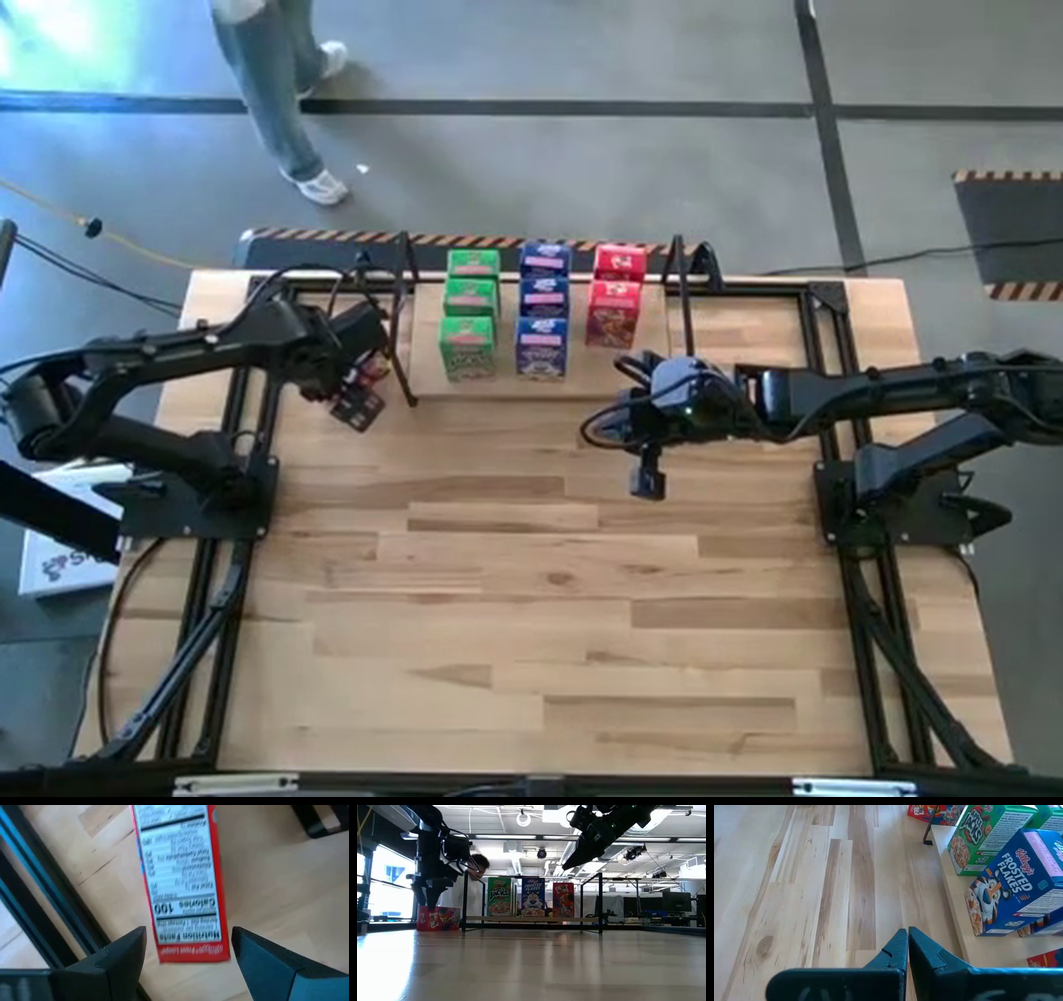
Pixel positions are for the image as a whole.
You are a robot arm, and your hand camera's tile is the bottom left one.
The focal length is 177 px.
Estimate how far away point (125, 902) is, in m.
0.181
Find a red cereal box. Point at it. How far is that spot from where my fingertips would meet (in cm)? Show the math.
Where the fingertips would meet: pixel (191, 935), depth ≈ 11.0 cm
Red cereal box: pixel (180, 881), depth ≈ 10.0 cm
Forward = object depth − fingertip depth = 10.0 − 11.0 = -1.0 cm
Right of the fingertips ≈ -0.8 cm
Down from the fingertips ≈ -3.2 cm
Total distance = √(forward² + right² + down²) = √((-1.0)² + (-0.8)² + (-3.2)²) = 3.4 cm
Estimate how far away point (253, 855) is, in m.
0.146
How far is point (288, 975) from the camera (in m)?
0.062
